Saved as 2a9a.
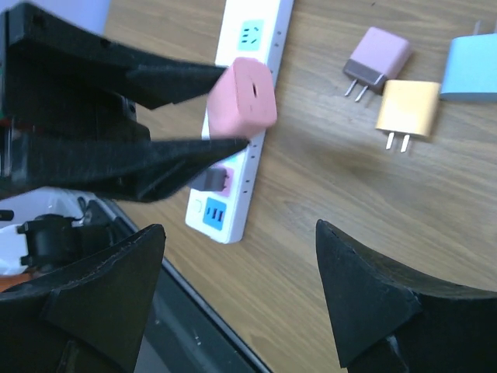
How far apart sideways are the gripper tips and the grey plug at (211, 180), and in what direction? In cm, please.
Should be 3.7 cm left.
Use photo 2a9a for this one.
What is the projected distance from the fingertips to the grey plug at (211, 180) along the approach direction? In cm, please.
14.9 cm forward.
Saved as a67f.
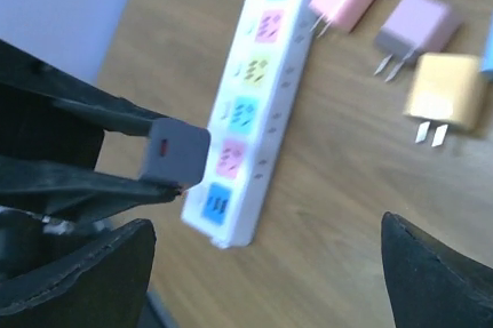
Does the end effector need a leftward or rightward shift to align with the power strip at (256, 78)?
Left, no doubt.
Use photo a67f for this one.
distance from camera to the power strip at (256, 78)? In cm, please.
It's about 40.7 cm away.
